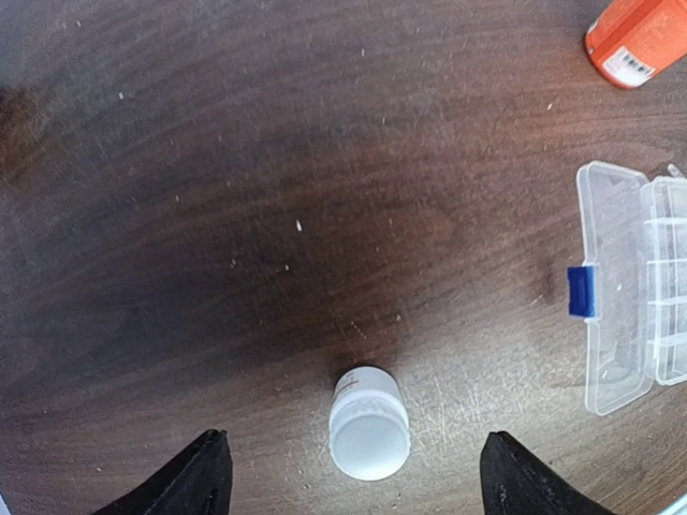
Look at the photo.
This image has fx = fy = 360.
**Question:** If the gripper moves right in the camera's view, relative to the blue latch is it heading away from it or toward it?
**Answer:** Toward it.

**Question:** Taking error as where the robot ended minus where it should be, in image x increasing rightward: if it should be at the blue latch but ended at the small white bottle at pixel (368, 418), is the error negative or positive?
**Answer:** Negative.

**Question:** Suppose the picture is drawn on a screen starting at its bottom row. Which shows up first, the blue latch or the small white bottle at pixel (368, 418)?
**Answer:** The small white bottle.

